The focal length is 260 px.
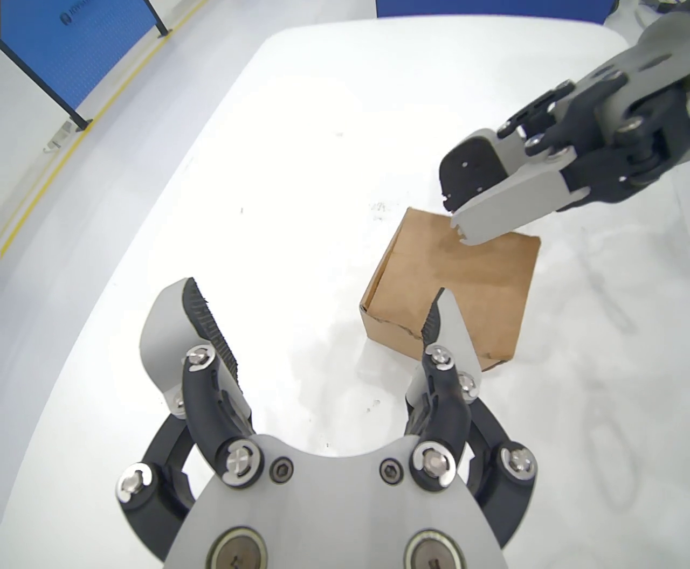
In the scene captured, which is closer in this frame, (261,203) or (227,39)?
(261,203)

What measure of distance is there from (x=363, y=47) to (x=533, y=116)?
0.407 meters

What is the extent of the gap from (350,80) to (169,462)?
47.4 cm

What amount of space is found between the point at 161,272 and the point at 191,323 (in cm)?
27.8

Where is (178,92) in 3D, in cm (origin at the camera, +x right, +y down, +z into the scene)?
(-114.1, -143.8, 176.4)

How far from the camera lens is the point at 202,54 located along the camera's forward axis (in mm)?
1939

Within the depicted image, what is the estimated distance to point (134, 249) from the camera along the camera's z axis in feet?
1.080

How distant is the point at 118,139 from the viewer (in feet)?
5.531

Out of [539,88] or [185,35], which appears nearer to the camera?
[539,88]

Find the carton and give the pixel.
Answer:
[459, 291]

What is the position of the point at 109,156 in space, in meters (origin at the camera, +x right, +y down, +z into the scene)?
(-1.518, -0.904, 1.626)

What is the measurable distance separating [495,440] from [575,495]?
0.566 feet

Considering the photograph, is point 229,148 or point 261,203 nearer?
point 261,203

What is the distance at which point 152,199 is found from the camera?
53.35 inches

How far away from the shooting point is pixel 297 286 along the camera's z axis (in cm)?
25.9

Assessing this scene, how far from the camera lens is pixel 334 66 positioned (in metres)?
0.392

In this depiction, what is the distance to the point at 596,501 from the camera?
0.151m

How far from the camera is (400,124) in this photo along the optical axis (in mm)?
315
